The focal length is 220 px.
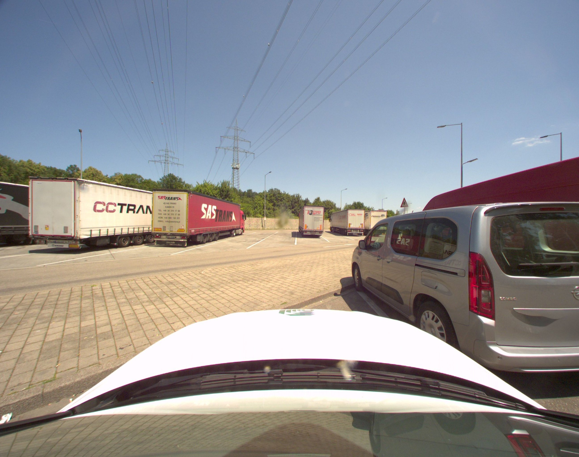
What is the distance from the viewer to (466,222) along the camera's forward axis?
220 centimetres

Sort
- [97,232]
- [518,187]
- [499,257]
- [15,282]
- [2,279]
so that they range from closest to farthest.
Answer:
[499,257] → [518,187] → [15,282] → [2,279] → [97,232]

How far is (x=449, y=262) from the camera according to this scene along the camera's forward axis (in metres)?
2.26

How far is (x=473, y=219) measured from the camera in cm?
215

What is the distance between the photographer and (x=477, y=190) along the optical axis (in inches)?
194

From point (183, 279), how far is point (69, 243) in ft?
36.5

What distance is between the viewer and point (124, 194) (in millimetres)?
14537

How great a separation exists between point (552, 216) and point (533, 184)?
2251mm

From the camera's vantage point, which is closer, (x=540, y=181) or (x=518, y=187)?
(x=540, y=181)

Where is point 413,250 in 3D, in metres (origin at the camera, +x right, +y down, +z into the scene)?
(1.63, 0.31, 2.94)

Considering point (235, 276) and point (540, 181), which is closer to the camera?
point (540, 181)

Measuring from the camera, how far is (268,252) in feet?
41.7

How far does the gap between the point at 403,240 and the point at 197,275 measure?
543 cm

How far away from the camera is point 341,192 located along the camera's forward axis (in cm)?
6876

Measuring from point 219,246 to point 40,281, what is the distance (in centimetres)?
1072

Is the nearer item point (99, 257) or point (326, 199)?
point (99, 257)

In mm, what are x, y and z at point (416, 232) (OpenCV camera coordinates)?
(1690, 77, 2985)

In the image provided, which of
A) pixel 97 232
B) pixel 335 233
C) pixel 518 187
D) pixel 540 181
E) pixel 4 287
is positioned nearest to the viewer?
pixel 540 181

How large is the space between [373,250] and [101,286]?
6136mm

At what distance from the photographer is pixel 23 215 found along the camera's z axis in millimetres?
14188

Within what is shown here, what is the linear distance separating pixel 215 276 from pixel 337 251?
7.48 metres

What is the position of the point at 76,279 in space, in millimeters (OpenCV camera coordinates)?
(-6421, 1512, 6398)

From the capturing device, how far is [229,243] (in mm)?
18488
